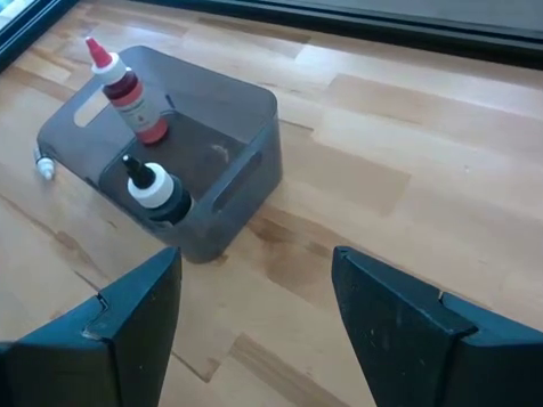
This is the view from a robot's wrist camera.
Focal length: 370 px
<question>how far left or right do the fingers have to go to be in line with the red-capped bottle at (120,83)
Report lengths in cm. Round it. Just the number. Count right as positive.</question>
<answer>-11</answer>
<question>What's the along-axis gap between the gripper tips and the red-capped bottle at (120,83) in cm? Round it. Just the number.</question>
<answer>26</answer>
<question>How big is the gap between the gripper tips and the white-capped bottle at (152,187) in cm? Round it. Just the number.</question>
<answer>15</answer>
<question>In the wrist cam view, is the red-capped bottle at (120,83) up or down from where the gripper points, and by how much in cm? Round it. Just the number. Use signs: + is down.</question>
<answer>-4</answer>
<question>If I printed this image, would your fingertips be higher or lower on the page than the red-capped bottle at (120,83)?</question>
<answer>lower</answer>
